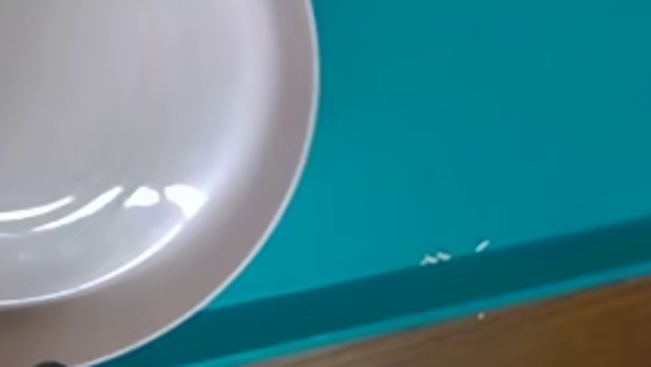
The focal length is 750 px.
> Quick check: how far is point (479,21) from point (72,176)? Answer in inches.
approx. 5.5 inches
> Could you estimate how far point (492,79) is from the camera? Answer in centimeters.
approx. 25.9 centimeters
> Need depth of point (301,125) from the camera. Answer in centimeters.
approx. 22.5 centimeters
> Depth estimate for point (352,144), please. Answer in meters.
approx. 0.254 meters
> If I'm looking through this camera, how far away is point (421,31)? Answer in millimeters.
approx. 243 millimeters
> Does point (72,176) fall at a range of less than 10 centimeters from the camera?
no
